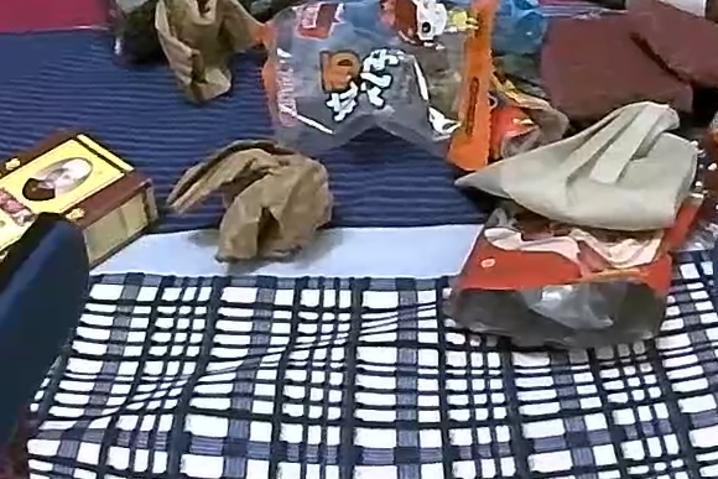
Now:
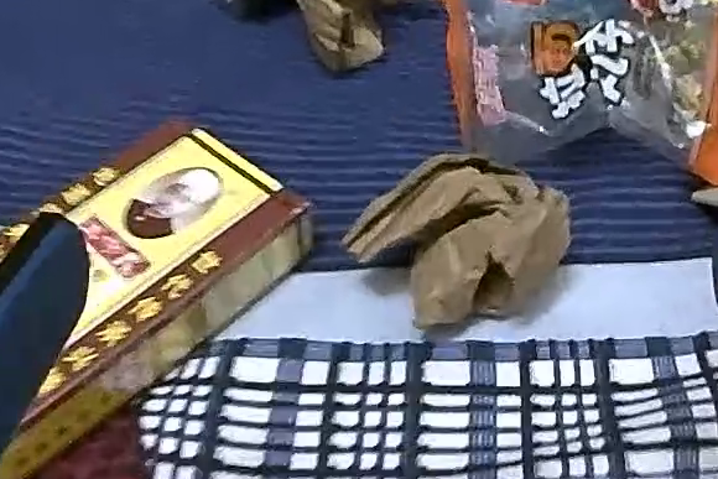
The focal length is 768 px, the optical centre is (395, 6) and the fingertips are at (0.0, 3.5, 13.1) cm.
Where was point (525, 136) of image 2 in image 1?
[317, 136]
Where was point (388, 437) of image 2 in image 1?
[192, 336]
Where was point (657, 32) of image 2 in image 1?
[419, 55]
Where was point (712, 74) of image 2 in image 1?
[461, 85]
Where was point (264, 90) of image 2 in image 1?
[140, 117]
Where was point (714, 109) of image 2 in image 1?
[464, 111]
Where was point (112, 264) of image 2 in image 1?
[10, 217]
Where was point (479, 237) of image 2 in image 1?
[256, 192]
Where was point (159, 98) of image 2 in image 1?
[60, 123]
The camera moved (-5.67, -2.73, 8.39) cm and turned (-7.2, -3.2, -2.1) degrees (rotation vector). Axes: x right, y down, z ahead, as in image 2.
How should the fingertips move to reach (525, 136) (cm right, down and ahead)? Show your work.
Match in image 1: (317, 136)
Lens distortion: small
With the camera's turn undone = (317, 136) rotated by (7.2, 3.2, 2.1) degrees = (358, 36)
Disparity in x = 358 - 525 = -167 px
Pixels from centre = 358 - 395 = -37 px
Depth = (focal length * move right - pixels from centre * move ahead) / disparity = (768 * (-5.67) - (-37) * 8.39) / (-167) = (-4354.56 - (-310.43)) / (-167) = -4044.13 / (-167) = 24.2 cm
Right of the camera = (x - centre x) * depth / focal length = (525 - 395) * 24.2 / 768 = 4.1 cm
Down from the camera = (y - centre y) * depth / focal length = (136 - 6) * 24.2 / 768 = 4.1 cm
Offset = (right, down, depth) - fingertips = (4.1, 4.1, 24.2) - (0.0, 3.5, 13.1) = (4.1, 0.6, 11.1) cm
Would the fingertips close on that exact spot? no
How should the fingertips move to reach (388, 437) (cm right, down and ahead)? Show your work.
Match in image 1: (192, 336)
Lens distortion: noticeable, but triangulation still works here
With the camera's turn undone = (192, 336) rotated by (7.2, 3.2, 2.1) degrees = (235, 217)
Disparity in y = 217 - 437 = -220 px
Pixels from centre = 217 - 6 = 211 px
Depth = (focal length * move down - pixels from centre * move ahead) / disparity = (768 * (-2.73) - 211 * 8.39) / (-220) = (-2096.64 - 1770.29) / (-220) = -3866.93 / (-220) = 17.6 cm
Right of the camera ≈ -0.2 cm
Down from the camera ≈ 11.2 cm
Offset = (right, down, depth) - fingertips = (-0.2, 11.2, 17.6) - (0.0, 3.5, 13.1) = (-0.2, 7.7, 4.5) cm
Would the fingertips close on that exact spot? no
